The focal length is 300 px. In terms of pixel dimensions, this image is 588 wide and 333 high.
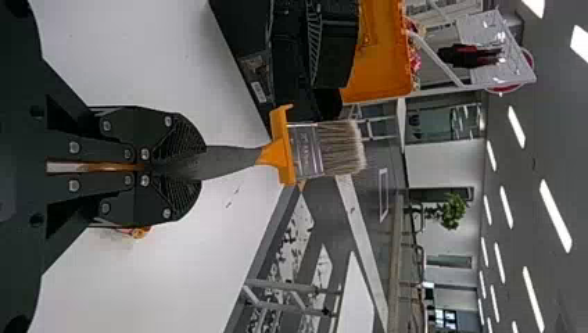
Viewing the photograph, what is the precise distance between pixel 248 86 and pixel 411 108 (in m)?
8.701

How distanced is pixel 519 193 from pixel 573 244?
7.648 feet

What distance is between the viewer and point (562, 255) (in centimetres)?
433.1

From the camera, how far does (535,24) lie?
4.763 meters

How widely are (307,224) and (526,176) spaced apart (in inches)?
201.27

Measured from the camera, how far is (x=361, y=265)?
176.36 inches

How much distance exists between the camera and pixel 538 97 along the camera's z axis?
15.854 feet

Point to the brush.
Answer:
[322, 149]

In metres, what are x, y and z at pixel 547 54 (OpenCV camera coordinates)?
(3.677, -1.635, 4.420)

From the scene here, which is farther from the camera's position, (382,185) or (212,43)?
(382,185)

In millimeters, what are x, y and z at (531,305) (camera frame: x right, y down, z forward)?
(4481, 2709, 5740)

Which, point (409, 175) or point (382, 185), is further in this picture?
point (409, 175)

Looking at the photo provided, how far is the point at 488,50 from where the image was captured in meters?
1.157

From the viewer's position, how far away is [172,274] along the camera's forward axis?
1.447 feet

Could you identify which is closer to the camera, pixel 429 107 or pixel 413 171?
pixel 429 107

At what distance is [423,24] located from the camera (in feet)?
5.209

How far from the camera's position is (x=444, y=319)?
34.436 ft

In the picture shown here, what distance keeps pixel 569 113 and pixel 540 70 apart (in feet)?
3.933
